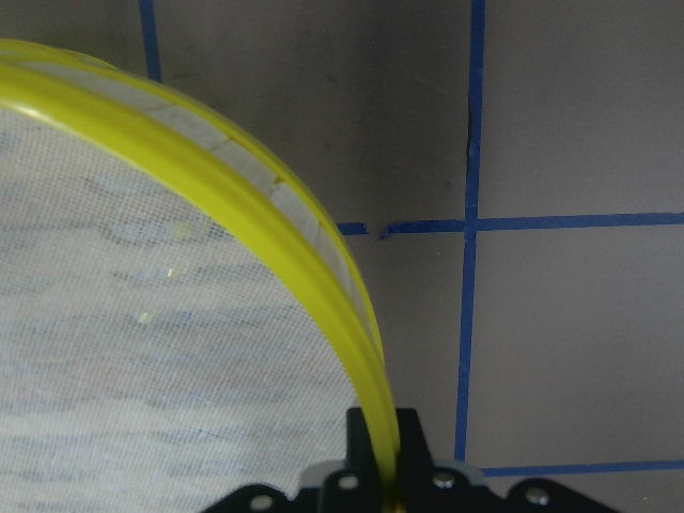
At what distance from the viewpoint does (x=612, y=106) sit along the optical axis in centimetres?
37.0

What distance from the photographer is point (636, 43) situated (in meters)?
0.358

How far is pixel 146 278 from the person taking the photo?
16.1 cm

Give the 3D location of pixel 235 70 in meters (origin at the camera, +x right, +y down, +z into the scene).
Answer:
(-0.083, -0.134, 0.362)

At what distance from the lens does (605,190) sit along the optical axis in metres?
0.388

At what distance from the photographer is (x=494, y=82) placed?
36.5 cm

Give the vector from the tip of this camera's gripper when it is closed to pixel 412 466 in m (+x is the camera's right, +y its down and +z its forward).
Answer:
(0.005, -0.007, -0.037)

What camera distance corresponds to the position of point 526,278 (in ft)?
1.341

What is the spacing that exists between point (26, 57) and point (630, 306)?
0.446m

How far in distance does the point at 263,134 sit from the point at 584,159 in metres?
0.247

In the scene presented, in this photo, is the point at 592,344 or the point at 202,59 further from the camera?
the point at 592,344

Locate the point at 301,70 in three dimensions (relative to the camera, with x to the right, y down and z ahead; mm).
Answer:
(-34, -134, 362)

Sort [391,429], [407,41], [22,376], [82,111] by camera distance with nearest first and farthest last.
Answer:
1. [82,111]
2. [391,429]
3. [22,376]
4. [407,41]

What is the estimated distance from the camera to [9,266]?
15.8 cm

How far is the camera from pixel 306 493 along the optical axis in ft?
0.380

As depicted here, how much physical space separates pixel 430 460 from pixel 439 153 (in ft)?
0.952

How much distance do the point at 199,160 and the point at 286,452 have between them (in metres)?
0.119

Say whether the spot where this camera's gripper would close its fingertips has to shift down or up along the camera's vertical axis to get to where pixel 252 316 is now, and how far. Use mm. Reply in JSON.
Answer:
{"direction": "up", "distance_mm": 39}

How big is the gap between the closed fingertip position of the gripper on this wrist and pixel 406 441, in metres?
0.027

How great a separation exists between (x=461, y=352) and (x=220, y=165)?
36.1cm

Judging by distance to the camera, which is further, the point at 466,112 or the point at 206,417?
the point at 466,112

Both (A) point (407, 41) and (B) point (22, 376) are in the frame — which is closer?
(B) point (22, 376)

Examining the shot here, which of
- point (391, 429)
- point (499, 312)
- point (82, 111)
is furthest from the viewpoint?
point (499, 312)

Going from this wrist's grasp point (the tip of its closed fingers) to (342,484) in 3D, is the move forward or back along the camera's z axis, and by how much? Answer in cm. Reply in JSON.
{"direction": "back", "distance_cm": 4.8}

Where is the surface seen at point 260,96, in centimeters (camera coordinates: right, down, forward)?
(-6.6, -11.6, 36.7)

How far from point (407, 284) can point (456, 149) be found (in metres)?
0.116

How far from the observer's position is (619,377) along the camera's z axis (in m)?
0.436
